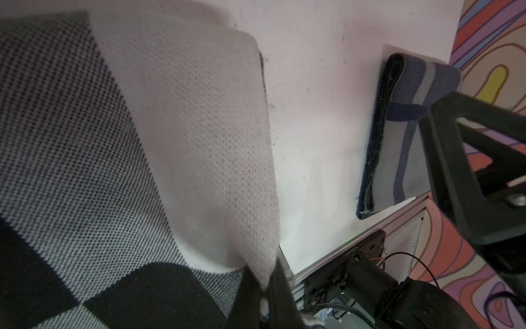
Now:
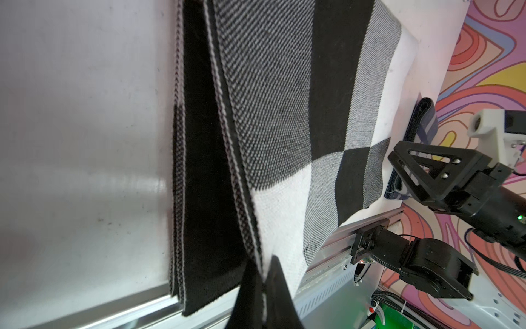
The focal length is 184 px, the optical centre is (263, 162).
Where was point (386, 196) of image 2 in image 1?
[358, 216]
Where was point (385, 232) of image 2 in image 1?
[362, 267]
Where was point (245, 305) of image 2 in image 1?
on the gripper
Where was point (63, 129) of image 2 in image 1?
out of view
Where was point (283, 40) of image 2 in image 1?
out of view
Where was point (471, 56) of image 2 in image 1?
out of view
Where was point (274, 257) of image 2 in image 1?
moved
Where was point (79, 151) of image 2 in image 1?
out of view
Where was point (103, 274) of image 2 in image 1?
out of view
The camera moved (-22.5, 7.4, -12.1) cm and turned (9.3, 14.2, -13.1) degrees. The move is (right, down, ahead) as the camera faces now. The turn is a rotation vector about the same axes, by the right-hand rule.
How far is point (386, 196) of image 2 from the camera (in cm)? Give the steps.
Match in image 1: (358, 216)
Lens distortion: small
Without the rotation = (358, 216) rotated by (-9.3, -14.2, 13.1) degrees = (293, 259)
Shift in x = 293 - 386 = -93 px
Pixels from centre = 293 - 263 = 30 px
Depth = (focal length × move right - pixels from centre × move ahead) / shift = (184 × (-22.5) - 30 × (-12.1)) / (-93) = (-4140 - (-363)) / (-93) = -3777 / (-93) = 40.6 cm
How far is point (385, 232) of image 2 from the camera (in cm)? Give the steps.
Match in image 1: (362, 267)
Lens distortion: small, but non-square pixels can throw off triangulation
Estimated depth ≈ 39.3 cm
